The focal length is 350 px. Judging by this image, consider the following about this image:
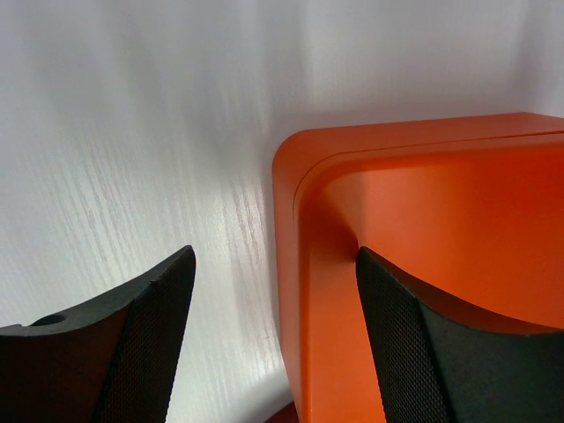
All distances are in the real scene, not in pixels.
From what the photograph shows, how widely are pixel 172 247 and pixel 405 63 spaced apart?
16.7 cm

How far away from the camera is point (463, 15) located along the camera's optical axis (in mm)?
183

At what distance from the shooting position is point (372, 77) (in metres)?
0.186

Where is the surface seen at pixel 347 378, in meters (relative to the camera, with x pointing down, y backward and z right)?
(0.086, -0.179, 0.034)

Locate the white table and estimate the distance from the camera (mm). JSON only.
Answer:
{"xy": [132, 177], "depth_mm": 181}

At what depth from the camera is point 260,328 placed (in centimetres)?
24.1

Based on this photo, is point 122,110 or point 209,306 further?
point 209,306

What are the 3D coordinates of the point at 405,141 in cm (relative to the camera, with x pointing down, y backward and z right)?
(-3.3, -15.7, 5.6)

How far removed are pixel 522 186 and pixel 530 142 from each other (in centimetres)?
1.9

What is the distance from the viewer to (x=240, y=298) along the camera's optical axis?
0.744 ft

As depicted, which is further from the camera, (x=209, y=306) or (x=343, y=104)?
(x=209, y=306)

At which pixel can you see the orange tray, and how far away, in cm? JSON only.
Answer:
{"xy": [423, 177], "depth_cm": 14.2}

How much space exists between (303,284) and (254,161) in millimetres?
76

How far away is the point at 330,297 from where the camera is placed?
15.6 centimetres

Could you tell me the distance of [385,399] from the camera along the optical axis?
11.2 centimetres

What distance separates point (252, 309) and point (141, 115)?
0.139 metres

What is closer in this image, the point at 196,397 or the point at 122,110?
the point at 122,110

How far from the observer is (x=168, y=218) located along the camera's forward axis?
0.194 m

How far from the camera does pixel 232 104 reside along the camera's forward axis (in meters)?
0.177
